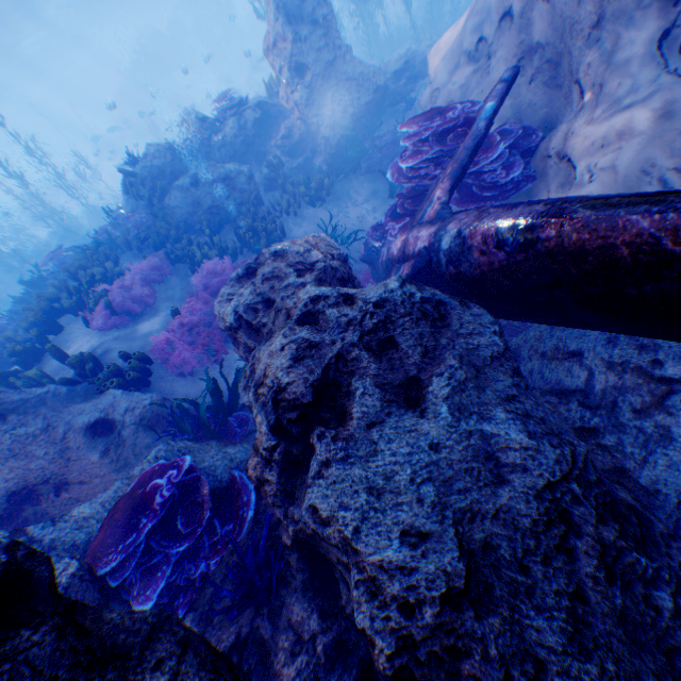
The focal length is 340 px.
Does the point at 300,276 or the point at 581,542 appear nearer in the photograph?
the point at 581,542

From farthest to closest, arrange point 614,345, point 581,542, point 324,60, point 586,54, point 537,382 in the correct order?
point 324,60 → point 586,54 → point 537,382 → point 614,345 → point 581,542

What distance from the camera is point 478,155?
16.8 feet

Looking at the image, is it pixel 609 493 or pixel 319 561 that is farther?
pixel 319 561

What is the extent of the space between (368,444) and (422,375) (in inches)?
25.8

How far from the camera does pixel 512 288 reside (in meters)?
2.57

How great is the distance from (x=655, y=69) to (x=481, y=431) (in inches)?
187

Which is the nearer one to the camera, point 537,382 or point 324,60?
point 537,382

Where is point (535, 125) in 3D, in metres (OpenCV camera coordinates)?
(3.35, -3.70, 5.84)

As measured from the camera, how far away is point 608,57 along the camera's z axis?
4121 millimetres

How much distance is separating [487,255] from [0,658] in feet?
10.4

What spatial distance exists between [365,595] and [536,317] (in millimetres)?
2323

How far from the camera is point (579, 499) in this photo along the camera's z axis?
1888 mm

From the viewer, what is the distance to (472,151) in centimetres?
443

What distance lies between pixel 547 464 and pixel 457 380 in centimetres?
71

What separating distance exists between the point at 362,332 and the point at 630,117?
4.17 meters

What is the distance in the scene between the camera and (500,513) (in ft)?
5.98

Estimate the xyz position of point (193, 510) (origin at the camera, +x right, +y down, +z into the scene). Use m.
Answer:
(-1.35, 1.55, 3.12)

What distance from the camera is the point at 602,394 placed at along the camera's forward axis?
9.20 ft

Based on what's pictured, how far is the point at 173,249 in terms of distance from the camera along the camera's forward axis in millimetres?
9547

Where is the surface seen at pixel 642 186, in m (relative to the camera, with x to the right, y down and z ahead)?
(3.30, -1.68, 3.73)

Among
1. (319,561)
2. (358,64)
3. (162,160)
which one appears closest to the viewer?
(319,561)

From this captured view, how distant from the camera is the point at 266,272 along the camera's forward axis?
12.8ft
